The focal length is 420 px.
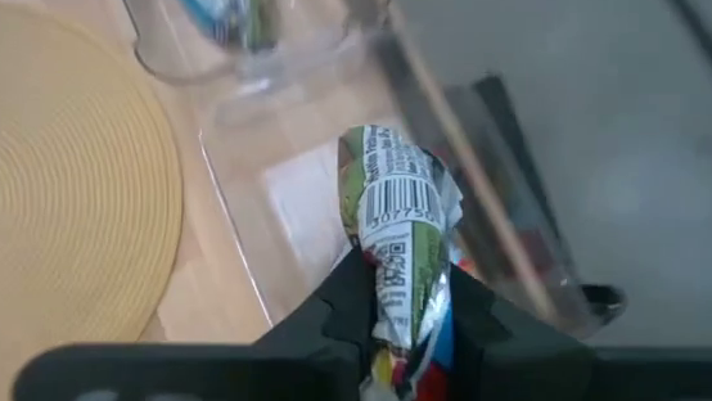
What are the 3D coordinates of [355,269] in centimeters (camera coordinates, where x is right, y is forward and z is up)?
(0.0, 8.8, -1.5)

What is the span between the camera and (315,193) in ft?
1.050

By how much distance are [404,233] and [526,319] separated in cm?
2.8

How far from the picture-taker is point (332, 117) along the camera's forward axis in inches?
13.14

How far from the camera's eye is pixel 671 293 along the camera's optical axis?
0.334m

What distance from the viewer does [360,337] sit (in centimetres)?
6.2

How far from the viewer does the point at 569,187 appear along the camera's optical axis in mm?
341

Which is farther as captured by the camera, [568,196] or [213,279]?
[568,196]

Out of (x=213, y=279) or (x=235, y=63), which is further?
(x=235, y=63)

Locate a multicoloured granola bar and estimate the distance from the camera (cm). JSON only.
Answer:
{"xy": [397, 233], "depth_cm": 8.5}

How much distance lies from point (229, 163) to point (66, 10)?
199mm

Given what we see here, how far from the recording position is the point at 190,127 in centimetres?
32.8

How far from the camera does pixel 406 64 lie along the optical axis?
1.099ft

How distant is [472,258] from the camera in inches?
11.77

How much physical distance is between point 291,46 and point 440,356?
0.322 meters

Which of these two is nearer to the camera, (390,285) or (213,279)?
(390,285)

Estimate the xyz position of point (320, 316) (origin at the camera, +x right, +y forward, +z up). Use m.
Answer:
(-0.006, 0.068, -0.019)

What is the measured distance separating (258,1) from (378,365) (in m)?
0.318
